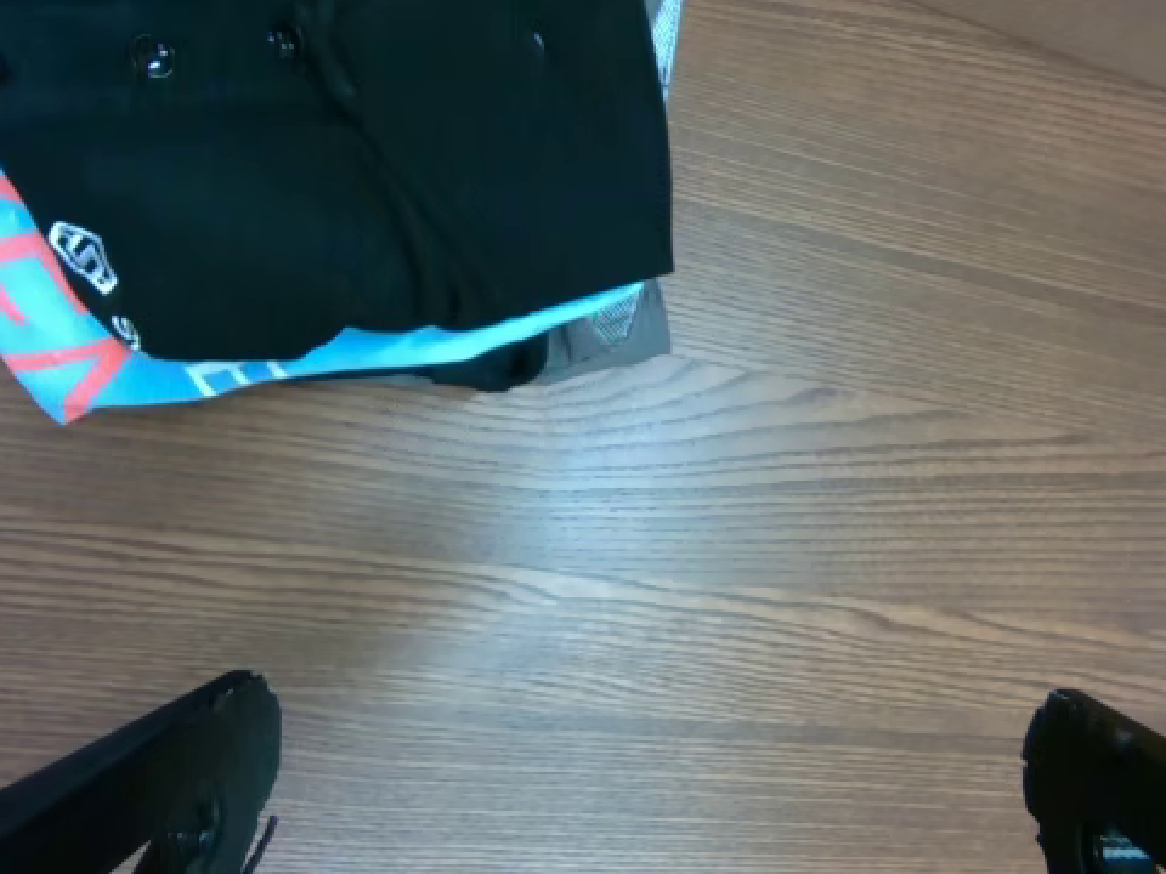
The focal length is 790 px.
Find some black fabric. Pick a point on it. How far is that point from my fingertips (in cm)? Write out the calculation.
Where the fingertips would meet: pixel (651, 718), depth ≈ 9.5 cm
Black fabric: pixel (404, 180), depth ≈ 25.1 cm
Ahead = object depth − fingertip depth = 25.1 − 9.5 = 15.6 cm
Right of the fingertips ≈ -8.0 cm
Down from the fingertips ≈ -11.6 cm
Distance = √(ahead² + right² + down²) = √(15.6² + (-8.0)² + (-11.6)²) = 21.0 cm
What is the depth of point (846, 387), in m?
0.461
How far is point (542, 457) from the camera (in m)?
0.407
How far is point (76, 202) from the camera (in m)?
0.224
